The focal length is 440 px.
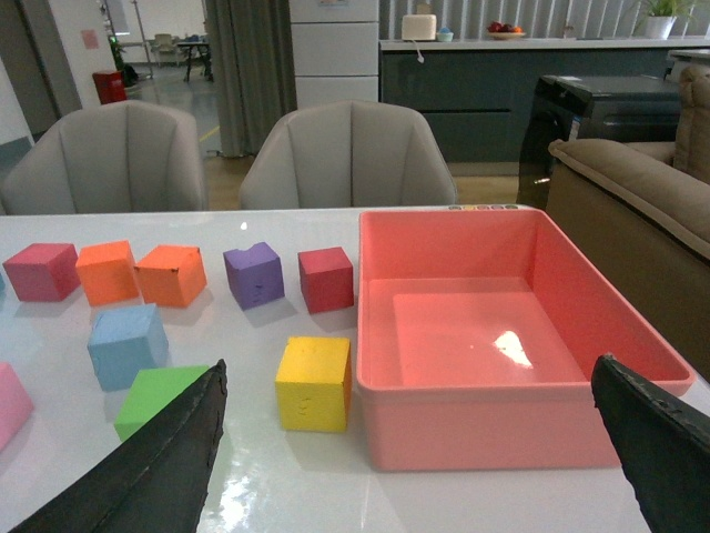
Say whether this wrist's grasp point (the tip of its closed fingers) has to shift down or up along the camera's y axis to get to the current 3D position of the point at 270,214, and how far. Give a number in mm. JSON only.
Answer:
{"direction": "up", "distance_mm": 134}

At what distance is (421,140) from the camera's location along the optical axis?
1.042 m

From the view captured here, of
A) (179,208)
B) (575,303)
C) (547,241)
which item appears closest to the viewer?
(575,303)

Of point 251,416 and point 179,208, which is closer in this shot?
point 251,416

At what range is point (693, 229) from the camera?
1.148 metres

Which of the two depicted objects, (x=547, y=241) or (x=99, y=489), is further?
(x=547, y=241)

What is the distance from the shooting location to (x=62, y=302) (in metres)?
0.609

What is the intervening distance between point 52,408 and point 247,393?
0.643 ft

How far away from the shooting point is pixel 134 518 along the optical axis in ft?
0.216

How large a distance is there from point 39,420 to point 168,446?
1.528ft

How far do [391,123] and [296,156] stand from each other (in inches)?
9.45

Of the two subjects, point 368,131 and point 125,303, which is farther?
point 368,131

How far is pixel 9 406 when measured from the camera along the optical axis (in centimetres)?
40.4

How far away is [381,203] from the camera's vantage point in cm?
109.9

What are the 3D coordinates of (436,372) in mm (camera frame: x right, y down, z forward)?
(88, 109, 480)

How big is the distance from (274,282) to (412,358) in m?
0.211

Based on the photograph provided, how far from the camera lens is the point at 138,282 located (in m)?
0.579

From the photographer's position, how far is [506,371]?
1.564 feet

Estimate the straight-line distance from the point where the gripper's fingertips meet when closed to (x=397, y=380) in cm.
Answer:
38.4

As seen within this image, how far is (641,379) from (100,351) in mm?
465

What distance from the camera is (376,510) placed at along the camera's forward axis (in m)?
0.347

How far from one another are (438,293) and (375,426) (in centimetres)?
29.6

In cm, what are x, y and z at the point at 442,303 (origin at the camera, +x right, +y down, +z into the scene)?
(11.5, 4.3, 59.0)

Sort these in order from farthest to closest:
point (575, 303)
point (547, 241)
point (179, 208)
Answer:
point (179, 208), point (547, 241), point (575, 303)

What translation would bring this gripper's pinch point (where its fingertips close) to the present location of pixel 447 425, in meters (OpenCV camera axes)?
(0.064, 0.097, 0.242)

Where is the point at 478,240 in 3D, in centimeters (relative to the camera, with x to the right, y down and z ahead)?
(17.2, -4.4, 61.6)

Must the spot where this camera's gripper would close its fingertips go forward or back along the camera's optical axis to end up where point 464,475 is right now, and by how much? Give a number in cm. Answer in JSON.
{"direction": "forward", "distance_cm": 27.0}
